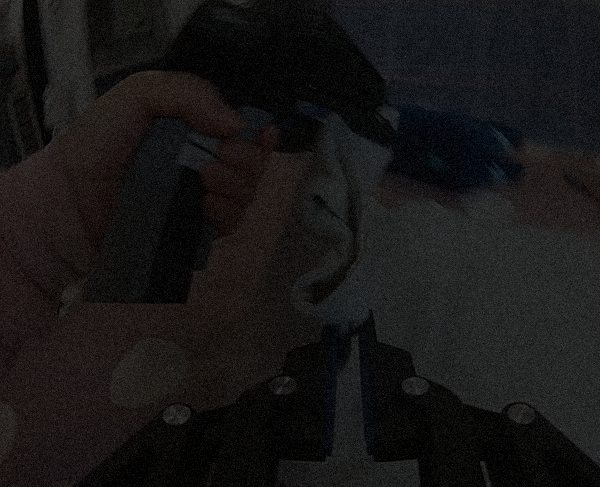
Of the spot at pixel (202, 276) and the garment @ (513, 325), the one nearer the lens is the garment @ (513, 325).
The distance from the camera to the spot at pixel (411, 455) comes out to 6 centimetres.
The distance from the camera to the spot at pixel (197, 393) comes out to 21 centimetres.
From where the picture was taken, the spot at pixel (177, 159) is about 13 centimetres away.
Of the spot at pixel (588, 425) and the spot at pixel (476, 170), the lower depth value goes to the spot at pixel (588, 425).
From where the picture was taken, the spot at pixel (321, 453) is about 7 centimetres away.
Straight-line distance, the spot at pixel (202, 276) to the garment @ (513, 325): 28 centimetres.
